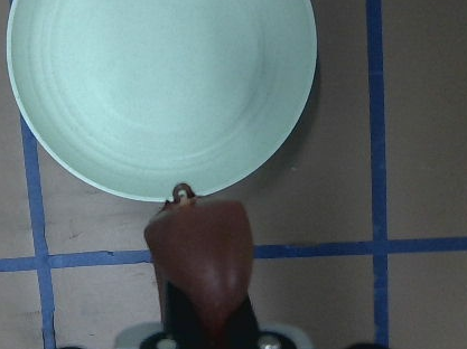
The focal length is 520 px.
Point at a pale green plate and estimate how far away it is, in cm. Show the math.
Pixel: (162, 28)
Edge pixels: (9, 66), (314, 23)
Size in pixels = √((314 - 9)² + (66 - 23)²) = 308 px
True size ≈ 19.7 cm
Depth = focal length · true size / size in pixels = 520 · 19.7 / 308 = 33.3 cm
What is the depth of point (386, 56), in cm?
34.6
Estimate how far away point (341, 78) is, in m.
0.350
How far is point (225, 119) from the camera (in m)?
0.355
